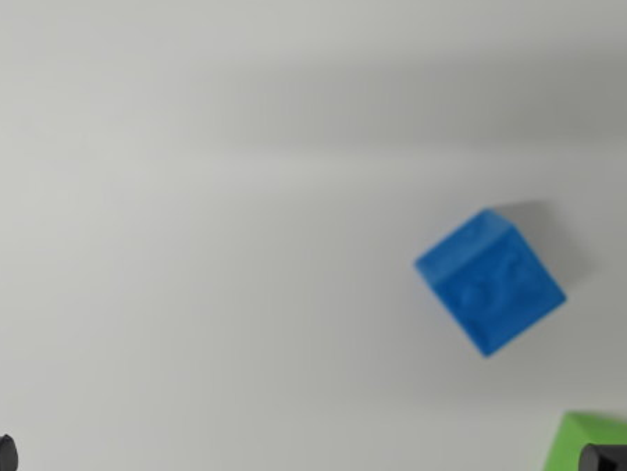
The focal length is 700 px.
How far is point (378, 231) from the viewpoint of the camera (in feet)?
1.379

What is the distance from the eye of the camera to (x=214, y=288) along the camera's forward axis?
1.392 feet

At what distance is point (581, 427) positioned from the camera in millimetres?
425

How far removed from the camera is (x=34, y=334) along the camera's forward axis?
0.427 meters

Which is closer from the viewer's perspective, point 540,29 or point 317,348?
point 540,29

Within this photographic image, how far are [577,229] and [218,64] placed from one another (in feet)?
0.757

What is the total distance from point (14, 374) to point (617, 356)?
14.71 inches

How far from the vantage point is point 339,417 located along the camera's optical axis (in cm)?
44.1

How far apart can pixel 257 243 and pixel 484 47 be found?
0.170 meters

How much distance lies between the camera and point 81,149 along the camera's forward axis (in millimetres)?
408

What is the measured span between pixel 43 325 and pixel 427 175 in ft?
0.812

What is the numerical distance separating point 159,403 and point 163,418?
0.41 inches

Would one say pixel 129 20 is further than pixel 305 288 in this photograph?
No

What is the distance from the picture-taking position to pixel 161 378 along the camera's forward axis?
1.424ft

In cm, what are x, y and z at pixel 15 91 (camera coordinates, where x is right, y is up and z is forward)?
(-16.7, 8.1, 40.2)

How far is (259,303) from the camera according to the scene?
0.427 m

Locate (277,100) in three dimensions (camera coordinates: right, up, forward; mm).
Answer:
(-21, 77, 405)

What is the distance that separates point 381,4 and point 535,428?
27.5 cm

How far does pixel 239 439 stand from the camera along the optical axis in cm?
44.2

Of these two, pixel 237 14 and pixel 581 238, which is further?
pixel 581 238

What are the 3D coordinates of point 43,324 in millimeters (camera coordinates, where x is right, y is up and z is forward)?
(-164, -54, 426)
